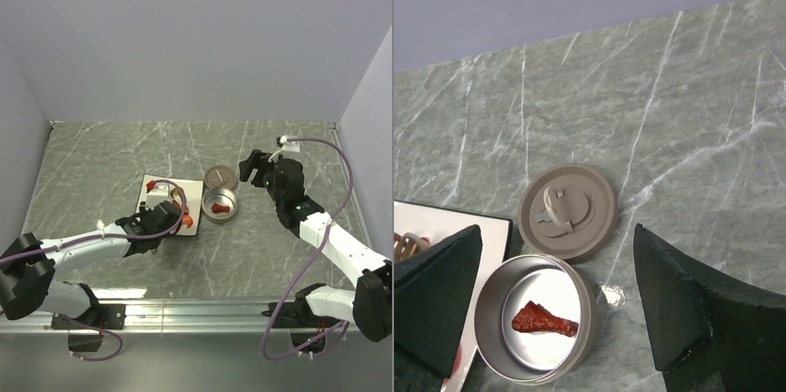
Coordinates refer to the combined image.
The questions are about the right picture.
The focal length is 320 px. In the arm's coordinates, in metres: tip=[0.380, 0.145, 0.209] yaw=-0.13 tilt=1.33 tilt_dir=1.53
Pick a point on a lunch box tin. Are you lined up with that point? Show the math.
Lunch box tin: pixel (483, 318)
Where the gripper would land if lowered straight down: (634, 293)
Gap right in the picture ≈ -0.144 m
Gap up in the picture ≈ -0.024 m
Picture right, in the arm's axes = (cos(yaw), sin(yaw)) = (cos(-0.13), sin(-0.13)) = (0.992, -0.130)
Picture up, in the arm's axes = (-sin(yaw), cos(yaw)) = (0.130, 0.992)
Move = gap right × picture right + gap up × picture up = -0.144 × (0.992, -0.130) + (-0.024) × (0.130, 0.992) = (-0.146, -0.005) m
Target = tip + move = (0.380, 0.145) + (-0.146, -0.005) = (0.234, 0.140) m
Length of the move = √((-0.146)² + (-0.005)²) = 0.146 m
Lined up (within 0.02 m)? 0.146 ≥ 0.02, so no
